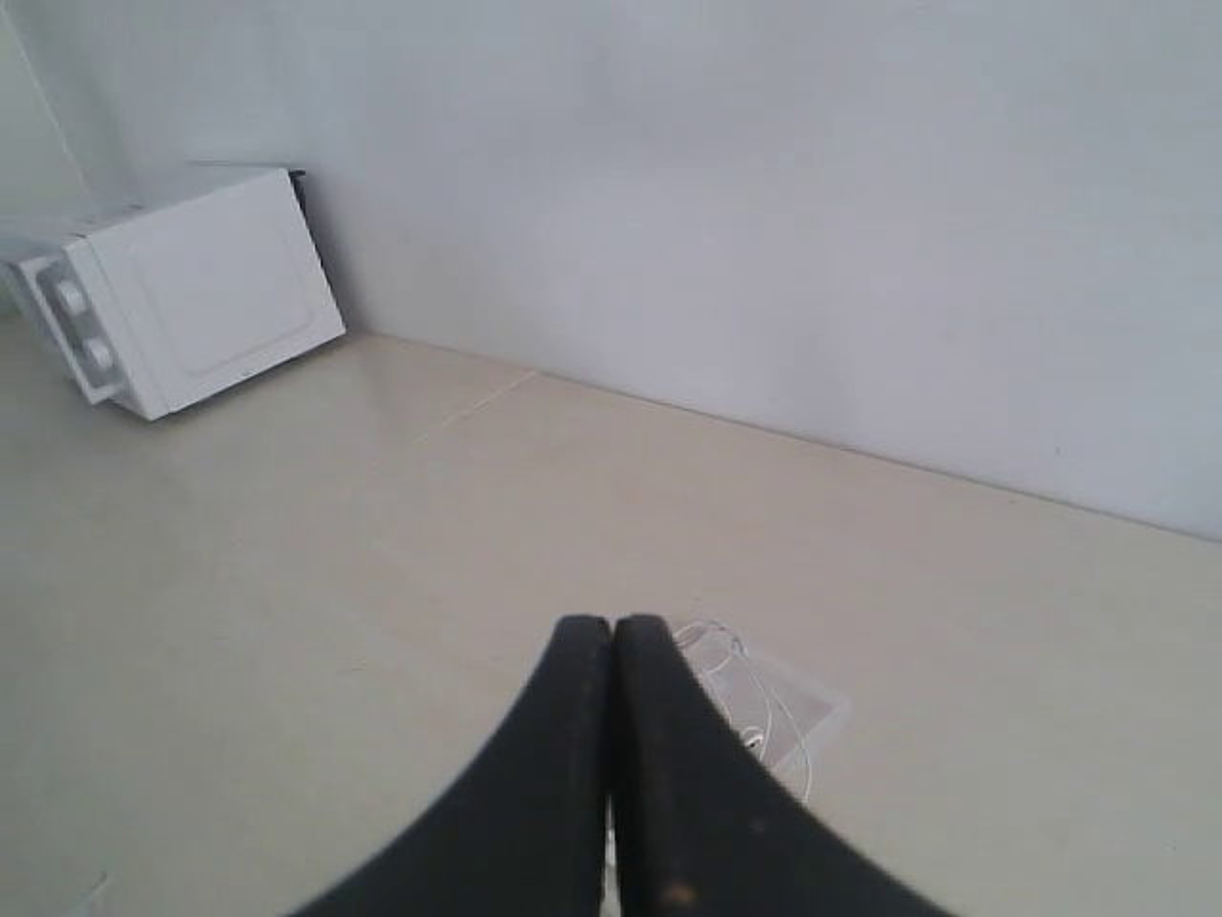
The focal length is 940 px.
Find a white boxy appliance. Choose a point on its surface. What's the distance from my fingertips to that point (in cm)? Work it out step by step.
Where the fingertips would meet: pixel (604, 673), depth ~ 12.0 cm
White boxy appliance: pixel (182, 287), depth ~ 121.9 cm
Ahead = object depth - fingertip depth = 121.9 - 12.0 = 109.9 cm
Right of the fingertips ~ -54.7 cm
Down from the fingertips ~ -20.7 cm
Total distance = sqrt(ahead**2 + right**2 + down**2) = sqrt(109.9**2 + (-54.7)**2 + (-20.7)**2) = 124.5 cm
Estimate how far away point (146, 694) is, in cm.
74.3
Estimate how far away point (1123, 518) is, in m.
0.712
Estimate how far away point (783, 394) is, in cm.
89.5
